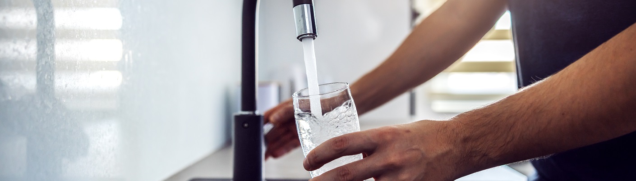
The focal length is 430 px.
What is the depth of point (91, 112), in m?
0.572
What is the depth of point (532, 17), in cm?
81.5
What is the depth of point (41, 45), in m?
0.480
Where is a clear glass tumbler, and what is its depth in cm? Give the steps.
Pixel: (326, 120)
Edges: (325, 171), (326, 83)
Apparent span = √((326 − 325)² + (171 − 83)²) = 88 px
Real span ≈ 11.5 cm
Distance from the camera = focal length × real span ÷ apparent span = 430 × 11.5 ÷ 88 = 56.2 cm
